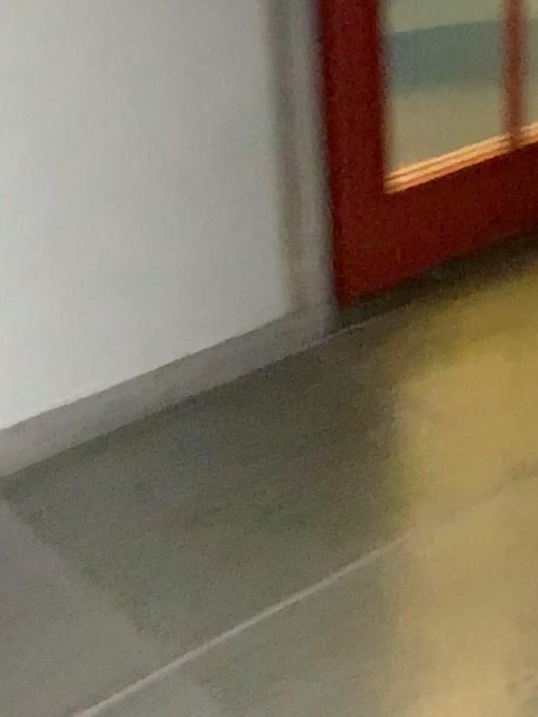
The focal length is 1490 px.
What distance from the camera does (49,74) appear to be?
8.19ft

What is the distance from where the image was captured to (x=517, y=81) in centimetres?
326

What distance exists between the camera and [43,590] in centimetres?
237

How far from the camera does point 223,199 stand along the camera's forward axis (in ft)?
9.20

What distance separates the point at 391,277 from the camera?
10.4ft

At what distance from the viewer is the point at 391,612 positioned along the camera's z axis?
2.27m

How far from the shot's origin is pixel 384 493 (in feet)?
8.34

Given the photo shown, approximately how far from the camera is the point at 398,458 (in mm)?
2634
